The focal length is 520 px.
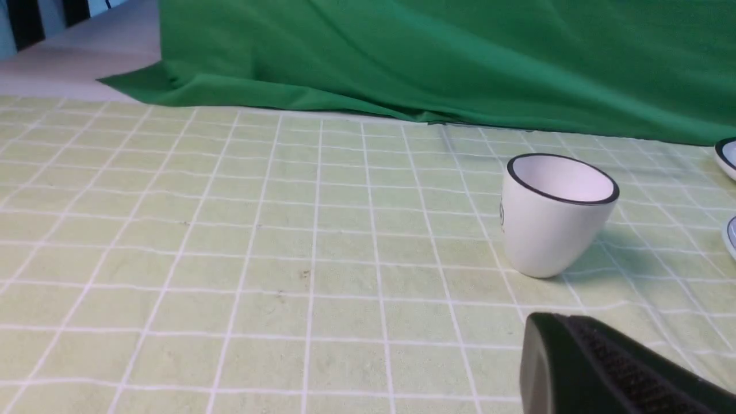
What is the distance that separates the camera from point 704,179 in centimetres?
56.6

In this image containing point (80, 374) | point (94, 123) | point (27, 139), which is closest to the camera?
point (80, 374)

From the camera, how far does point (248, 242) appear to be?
1.269 ft

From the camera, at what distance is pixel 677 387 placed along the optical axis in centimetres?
8.9

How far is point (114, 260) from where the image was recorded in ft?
1.159

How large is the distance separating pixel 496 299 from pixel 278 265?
0.154m

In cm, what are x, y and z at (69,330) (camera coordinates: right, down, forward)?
(-17.1, 6.7, 29.7)

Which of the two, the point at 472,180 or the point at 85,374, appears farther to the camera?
the point at 472,180

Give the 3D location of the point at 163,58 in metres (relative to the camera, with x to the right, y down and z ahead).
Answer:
(-0.238, -0.179, 0.602)

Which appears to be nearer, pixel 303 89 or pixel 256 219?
pixel 256 219

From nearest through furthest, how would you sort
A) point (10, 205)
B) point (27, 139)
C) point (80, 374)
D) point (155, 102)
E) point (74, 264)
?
point (80, 374)
point (74, 264)
point (10, 205)
point (27, 139)
point (155, 102)

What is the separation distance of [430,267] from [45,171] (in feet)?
1.094

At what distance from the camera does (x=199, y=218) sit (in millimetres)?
407

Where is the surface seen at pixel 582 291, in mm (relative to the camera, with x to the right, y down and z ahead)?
(154, 57, 376)

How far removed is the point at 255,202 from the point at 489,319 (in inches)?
8.38

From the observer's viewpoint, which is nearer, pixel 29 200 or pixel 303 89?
pixel 29 200

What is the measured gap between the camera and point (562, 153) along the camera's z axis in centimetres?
58.5

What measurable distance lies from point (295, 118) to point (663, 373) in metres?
0.539

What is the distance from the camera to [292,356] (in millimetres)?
298

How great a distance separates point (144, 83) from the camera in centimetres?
61.9

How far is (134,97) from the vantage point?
59.5 cm

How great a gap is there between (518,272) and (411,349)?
0.123 metres

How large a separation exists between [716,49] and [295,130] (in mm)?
499
